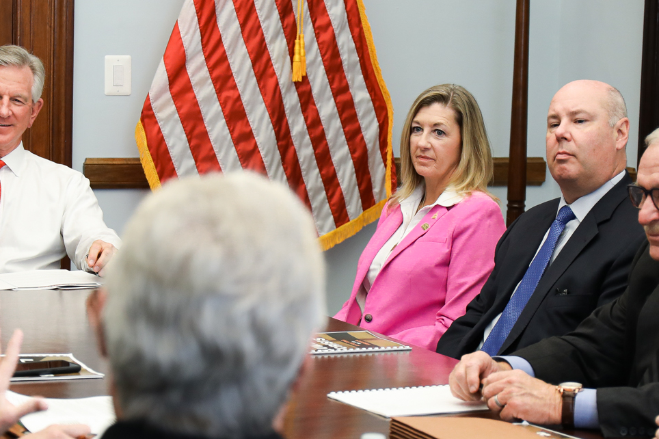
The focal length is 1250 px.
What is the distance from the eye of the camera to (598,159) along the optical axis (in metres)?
3.53

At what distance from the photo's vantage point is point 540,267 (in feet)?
11.7

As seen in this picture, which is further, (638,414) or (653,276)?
(653,276)

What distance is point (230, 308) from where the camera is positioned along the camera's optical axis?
0.98 meters

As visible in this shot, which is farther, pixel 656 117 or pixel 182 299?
pixel 656 117

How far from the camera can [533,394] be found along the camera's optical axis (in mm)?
2344

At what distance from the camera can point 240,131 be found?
503cm

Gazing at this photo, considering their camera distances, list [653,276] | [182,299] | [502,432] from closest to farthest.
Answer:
1. [182,299]
2. [502,432]
3. [653,276]

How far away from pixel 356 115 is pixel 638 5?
1.20m

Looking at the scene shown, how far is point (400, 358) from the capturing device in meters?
2.94

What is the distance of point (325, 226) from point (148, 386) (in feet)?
13.8

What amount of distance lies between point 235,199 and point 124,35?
13.4 ft

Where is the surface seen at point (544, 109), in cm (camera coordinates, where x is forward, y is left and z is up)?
(560, -94, 48)

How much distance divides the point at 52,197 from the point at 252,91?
1018mm

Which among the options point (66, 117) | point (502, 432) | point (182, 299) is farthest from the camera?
point (66, 117)

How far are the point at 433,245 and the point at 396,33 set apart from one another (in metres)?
1.63

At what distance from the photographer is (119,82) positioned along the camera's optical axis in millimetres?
4968

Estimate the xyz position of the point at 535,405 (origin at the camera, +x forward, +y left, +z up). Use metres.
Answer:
(2.34, -0.38, -0.34)

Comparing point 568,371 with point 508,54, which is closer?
point 568,371

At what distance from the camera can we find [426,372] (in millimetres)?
2772

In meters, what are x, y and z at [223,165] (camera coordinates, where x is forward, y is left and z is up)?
(5.00, 0.42, 0.22)

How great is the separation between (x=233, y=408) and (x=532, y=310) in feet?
8.29

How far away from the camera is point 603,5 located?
5.33 meters
